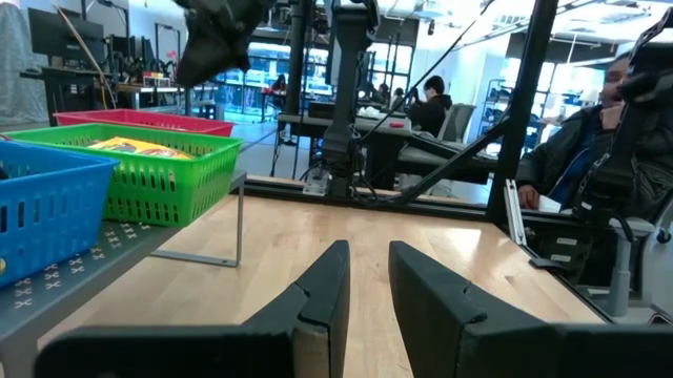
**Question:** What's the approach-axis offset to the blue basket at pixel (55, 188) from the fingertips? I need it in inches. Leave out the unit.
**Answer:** 2.7

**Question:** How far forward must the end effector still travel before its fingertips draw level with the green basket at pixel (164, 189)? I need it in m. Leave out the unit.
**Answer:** 0.140

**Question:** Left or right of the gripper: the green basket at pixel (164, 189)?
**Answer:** left

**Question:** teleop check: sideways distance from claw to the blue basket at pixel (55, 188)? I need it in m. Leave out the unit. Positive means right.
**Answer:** -0.159

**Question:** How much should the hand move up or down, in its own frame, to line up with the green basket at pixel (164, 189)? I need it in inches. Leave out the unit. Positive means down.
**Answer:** 1.1

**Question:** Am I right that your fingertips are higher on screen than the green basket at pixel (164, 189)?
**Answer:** no

